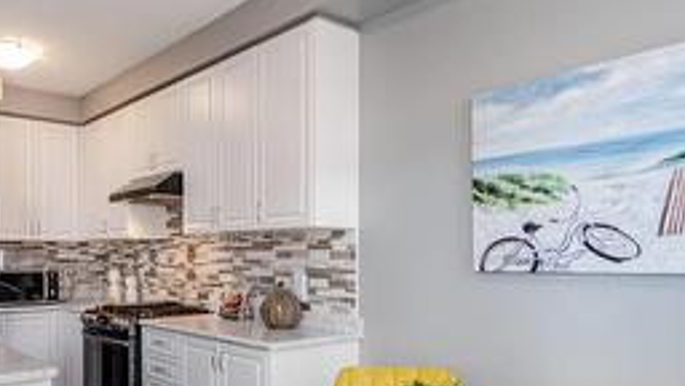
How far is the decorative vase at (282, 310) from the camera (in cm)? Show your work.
Opposite edges: (280, 283), (280, 331)
Actual size ≈ 26.5 cm
Size in pixels = 331 − 283 = 48 px
Focal length ≈ 620 px
Distance from the camera = focal length × actual size ÷ size in pixels = 620 × 26.5 ÷ 48 = 342.3 cm
